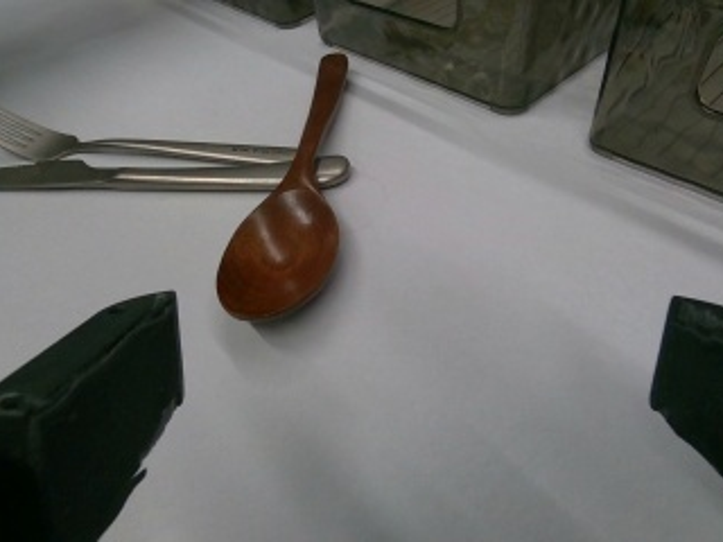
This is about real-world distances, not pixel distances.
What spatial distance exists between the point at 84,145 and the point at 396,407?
21.8 cm

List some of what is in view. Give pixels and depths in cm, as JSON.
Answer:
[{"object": "brown wooden spoon", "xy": [283, 242], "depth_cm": 17.5}]

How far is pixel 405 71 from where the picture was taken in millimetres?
262

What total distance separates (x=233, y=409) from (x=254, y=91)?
0.192 m

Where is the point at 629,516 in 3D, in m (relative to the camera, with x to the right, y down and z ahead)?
(0.063, 0.058, 0.114)

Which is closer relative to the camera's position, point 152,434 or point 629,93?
point 152,434

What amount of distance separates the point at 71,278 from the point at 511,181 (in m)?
0.179

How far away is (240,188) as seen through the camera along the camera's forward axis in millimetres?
215

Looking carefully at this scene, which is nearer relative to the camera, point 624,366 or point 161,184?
point 624,366

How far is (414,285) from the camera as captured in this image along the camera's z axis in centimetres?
16.9

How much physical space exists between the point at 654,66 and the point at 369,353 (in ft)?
0.462

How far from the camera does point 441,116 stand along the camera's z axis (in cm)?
23.5

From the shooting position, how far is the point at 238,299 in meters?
0.160

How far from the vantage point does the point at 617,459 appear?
123 mm

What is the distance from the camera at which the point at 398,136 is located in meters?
0.228

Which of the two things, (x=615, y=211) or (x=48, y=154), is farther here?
(x=48, y=154)

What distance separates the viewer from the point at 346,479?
0.422ft

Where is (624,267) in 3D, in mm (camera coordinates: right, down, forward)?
(87, -1, 161)
